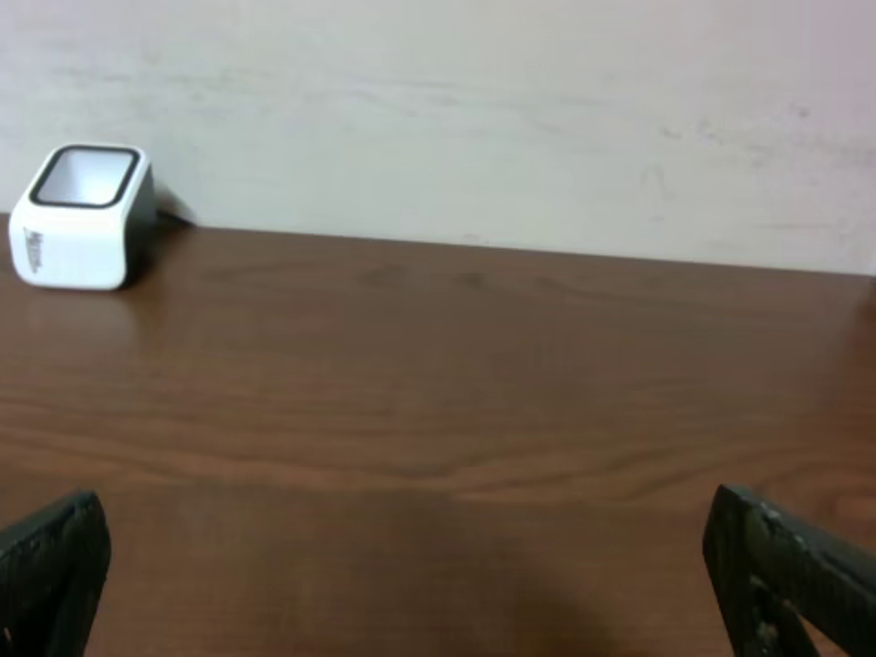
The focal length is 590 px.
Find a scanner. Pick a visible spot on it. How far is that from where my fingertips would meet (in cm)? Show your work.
Where the fingertips would meet: at (394, 543), depth ≈ 9.5 cm
Scanner: at (83, 219), depth ≈ 45.8 cm
Forward = object depth - fingertip depth = 45.8 - 9.5 = 36.3 cm
Right of the fingertips ≈ -24.3 cm
Down from the fingertips ≈ -11.7 cm
Total distance = sqrt(forward^2 + right^2 + down^2) = sqrt(36.3^2 + (-24.3)^2 + (-11.7)^2) = 45.2 cm
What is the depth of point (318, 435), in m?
0.358
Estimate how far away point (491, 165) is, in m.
0.586
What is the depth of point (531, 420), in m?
0.387
